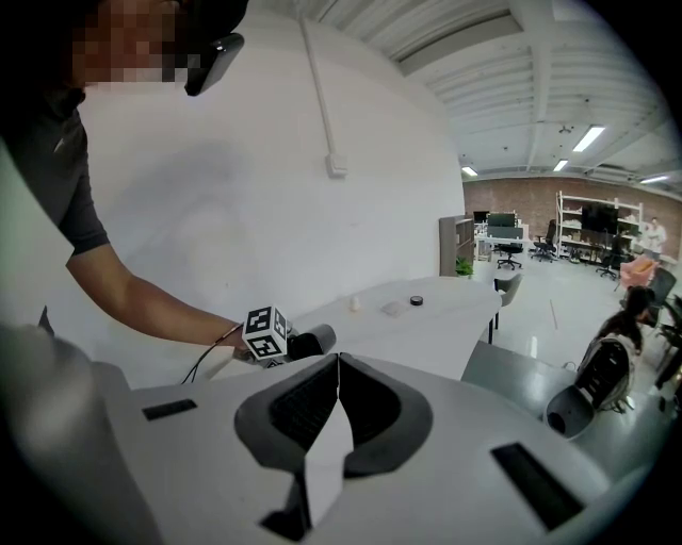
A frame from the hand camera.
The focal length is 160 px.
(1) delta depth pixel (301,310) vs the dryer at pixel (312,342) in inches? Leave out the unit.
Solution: 10.7
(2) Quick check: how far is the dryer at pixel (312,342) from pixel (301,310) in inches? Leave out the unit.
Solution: 11.2
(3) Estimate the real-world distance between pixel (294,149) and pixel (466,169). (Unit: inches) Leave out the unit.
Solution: 162.6
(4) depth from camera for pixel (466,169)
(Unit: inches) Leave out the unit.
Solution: 106.4
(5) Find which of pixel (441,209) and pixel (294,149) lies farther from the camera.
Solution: pixel (441,209)
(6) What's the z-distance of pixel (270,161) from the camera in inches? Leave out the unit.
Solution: 17.8
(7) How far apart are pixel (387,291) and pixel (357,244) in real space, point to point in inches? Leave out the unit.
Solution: 10.0
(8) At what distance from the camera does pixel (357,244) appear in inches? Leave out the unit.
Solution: 28.3
